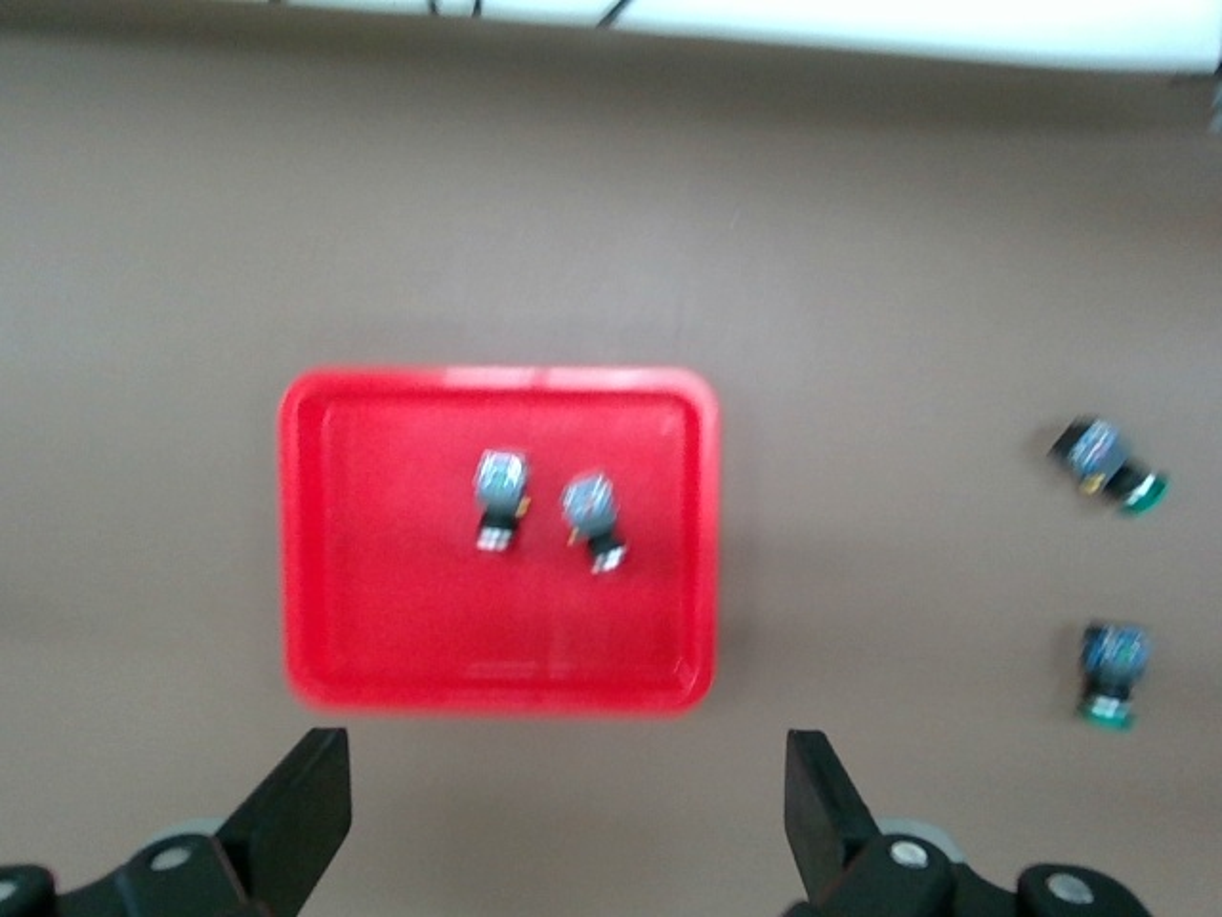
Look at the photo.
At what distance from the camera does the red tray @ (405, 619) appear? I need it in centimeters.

61.2

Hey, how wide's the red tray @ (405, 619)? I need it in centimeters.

34.4

